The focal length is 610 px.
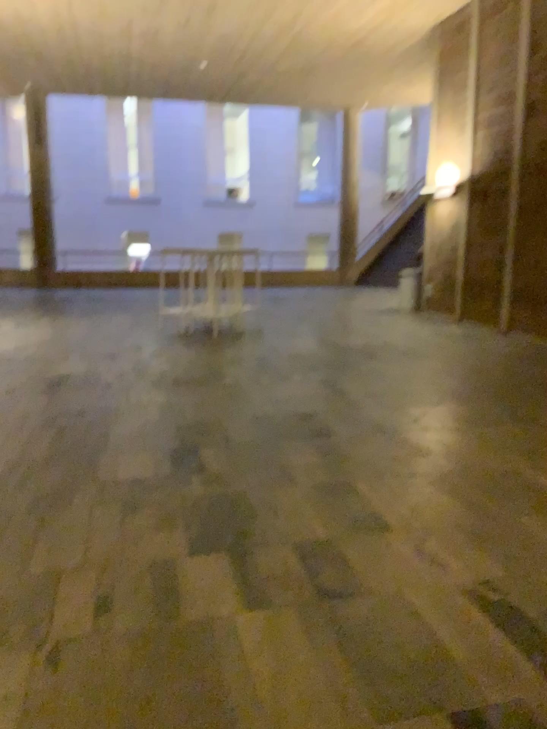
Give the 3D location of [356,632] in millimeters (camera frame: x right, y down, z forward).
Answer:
(293, 964, 2141)

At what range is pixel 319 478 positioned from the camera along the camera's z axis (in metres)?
3.57

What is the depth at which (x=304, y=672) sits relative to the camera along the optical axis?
6.35 feet

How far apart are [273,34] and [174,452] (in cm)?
284

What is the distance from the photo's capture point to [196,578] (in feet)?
8.18

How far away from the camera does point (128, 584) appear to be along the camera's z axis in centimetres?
245

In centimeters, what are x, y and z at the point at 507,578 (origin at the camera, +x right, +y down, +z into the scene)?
(96, 91, 251)

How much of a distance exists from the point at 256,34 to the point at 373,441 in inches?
112

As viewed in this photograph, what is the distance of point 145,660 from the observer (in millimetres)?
1988

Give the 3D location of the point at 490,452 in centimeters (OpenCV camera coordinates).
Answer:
(142, 63, 400)

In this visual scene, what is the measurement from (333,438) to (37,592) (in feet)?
7.66

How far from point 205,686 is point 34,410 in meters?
3.44

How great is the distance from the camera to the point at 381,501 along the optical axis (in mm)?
3262

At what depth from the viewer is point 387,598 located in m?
2.35

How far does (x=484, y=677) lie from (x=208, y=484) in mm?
1897

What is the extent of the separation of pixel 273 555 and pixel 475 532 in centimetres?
99

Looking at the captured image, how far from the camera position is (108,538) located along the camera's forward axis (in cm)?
283

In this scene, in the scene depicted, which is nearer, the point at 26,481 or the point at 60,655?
the point at 60,655

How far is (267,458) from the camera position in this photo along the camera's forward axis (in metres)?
3.89
